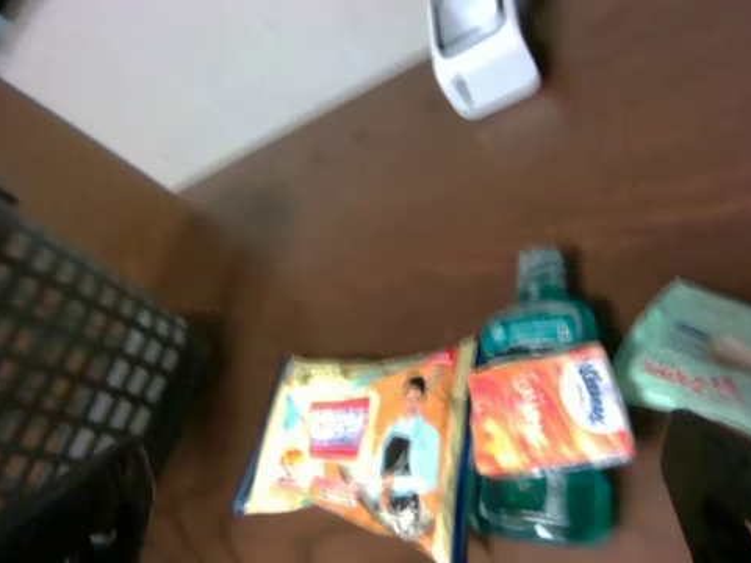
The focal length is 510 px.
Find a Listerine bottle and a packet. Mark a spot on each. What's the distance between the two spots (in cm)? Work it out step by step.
Listerine bottle: at (548, 505), depth ~ 24.7 cm
Packet: at (548, 416), depth ~ 24.3 cm
Gap across the image ~ 4.5 cm
Depth gap = 24.7 - 24.3 = 0.4 cm
Total distance = sqrt(gap across the image**2 + depth gap**2) = sqrt(4.5**2 + 0.4**2) = 4.5 cm
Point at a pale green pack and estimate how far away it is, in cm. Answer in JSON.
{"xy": [723, 360], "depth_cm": 23.2}
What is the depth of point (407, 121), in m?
0.597
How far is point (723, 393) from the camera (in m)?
0.222
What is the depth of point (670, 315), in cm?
26.6
